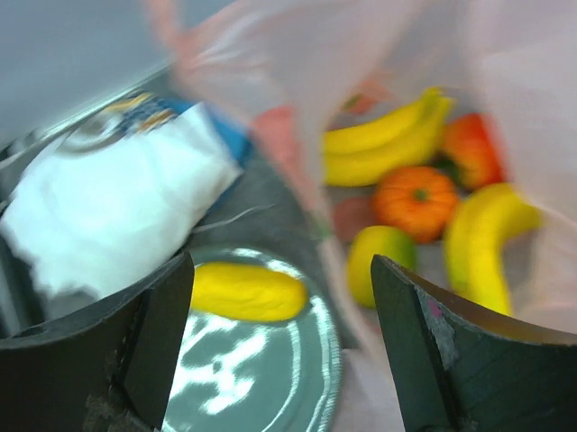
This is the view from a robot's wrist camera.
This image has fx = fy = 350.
Which is closer to the gripper's jaws: the yellow oblong fruit near <235, 292>, or the orange pumpkin?

yellow oblong fruit

The gripper needs to line up with the white cloth near <95, 218>; what side-to-side move does that take in millimeters? Just the number. Count right as positive.

-195

how far from the grey-green round plate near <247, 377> are the gripper tips right now
Answer in millimeters. Just the number.

213

How much more must the gripper move forward for its fingers to be level with the white cloth near <95, 218> in millimeters? Just the number.

154

